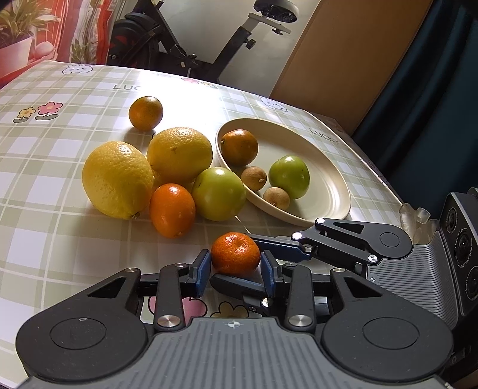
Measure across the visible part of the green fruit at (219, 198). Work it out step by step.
True size: about 4.5 cm
Edge pixels: (210, 168), (226, 219)
Apparent size = sqrt((226 - 210)^2 + (219 - 168)^2) = 53 px
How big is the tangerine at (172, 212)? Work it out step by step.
True size: about 4.1 cm
Edge pixels: (172, 183), (172, 238)
Apparent size = 238 - 183 = 55 px
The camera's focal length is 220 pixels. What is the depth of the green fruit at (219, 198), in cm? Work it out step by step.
Distance from the camera = focal length * true size / apparent size = 220 * 4.5 / 53 = 18.7 cm
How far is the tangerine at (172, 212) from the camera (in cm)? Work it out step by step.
Distance from the camera = focal length * true size / apparent size = 220 * 4.1 / 55 = 16.4 cm
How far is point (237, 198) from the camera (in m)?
0.187
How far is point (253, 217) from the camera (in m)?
0.226
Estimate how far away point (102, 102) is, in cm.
26.7
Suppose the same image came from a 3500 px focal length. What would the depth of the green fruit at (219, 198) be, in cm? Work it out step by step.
Distance from the camera = focal length * true size / apparent size = 3500 * 4.5 / 53 = 297.2 cm
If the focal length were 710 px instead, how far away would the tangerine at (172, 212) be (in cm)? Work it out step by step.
Distance from the camera = focal length * true size / apparent size = 710 * 4.1 / 55 = 52.9 cm
